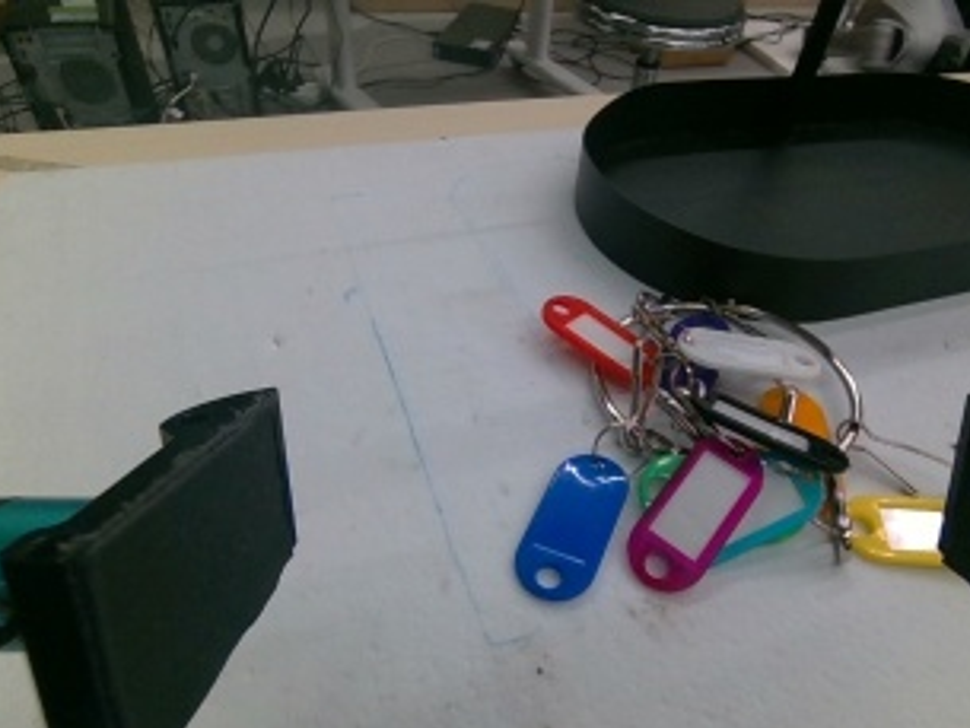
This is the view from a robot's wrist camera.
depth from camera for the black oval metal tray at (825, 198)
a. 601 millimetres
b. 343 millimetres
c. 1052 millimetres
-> b. 343 millimetres
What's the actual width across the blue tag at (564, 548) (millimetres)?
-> 20 millimetres.
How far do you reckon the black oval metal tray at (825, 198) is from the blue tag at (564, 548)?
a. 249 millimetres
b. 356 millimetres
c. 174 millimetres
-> a. 249 millimetres
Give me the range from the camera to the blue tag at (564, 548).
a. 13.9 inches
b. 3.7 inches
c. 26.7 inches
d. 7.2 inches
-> d. 7.2 inches
